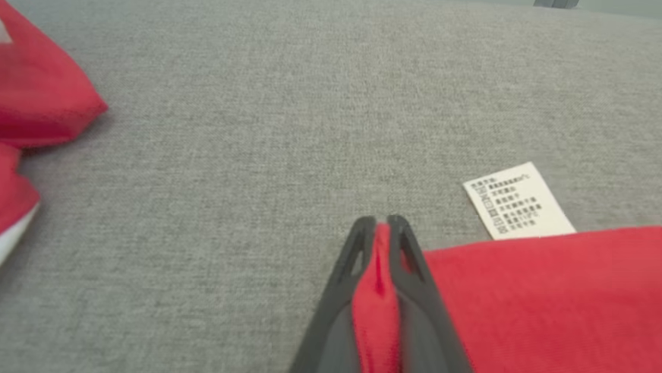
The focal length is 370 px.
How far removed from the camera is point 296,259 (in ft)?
0.35

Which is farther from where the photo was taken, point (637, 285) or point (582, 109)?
point (582, 109)

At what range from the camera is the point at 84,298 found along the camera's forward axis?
103 mm

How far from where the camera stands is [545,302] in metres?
0.09

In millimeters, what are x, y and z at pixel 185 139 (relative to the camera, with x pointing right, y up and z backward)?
(-53, 17, -142)

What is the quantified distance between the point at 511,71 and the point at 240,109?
12.5 centimetres

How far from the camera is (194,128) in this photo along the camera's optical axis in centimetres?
14.6

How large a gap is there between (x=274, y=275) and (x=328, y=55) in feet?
0.38

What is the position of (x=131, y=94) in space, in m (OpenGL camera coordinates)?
(-0.081, 0.038, -0.162)

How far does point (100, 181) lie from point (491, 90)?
15.6 centimetres

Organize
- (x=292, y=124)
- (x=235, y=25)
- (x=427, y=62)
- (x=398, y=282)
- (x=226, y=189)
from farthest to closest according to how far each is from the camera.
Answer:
(x=235, y=25) > (x=427, y=62) > (x=292, y=124) > (x=226, y=189) > (x=398, y=282)

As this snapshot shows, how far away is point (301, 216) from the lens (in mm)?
118

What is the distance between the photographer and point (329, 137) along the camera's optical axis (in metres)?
0.14

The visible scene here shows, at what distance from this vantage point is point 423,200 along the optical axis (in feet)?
0.40

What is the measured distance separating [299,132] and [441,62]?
0.08 metres

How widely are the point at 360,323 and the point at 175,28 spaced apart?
0.19 meters

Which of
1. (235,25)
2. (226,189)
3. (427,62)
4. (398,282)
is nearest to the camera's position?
(398,282)

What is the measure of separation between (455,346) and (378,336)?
0.047ft

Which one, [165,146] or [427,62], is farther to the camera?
[427,62]

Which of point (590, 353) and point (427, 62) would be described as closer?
point (590, 353)

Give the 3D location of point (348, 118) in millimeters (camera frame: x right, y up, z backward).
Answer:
(7, 27, -148)

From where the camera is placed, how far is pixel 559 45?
193 mm

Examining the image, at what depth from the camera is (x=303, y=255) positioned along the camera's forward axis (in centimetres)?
10.9
